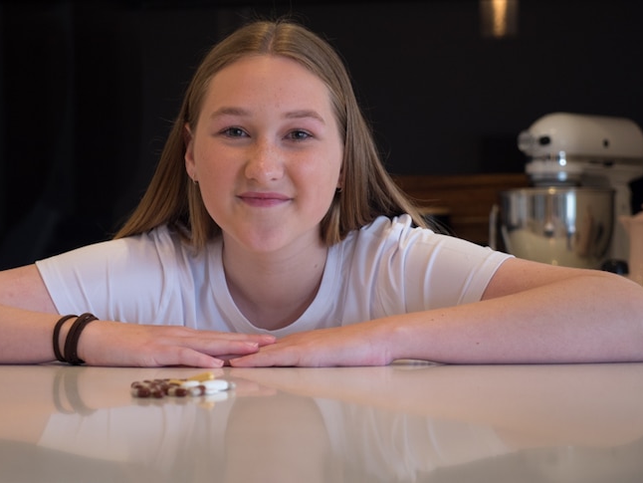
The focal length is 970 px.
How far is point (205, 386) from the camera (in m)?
0.840
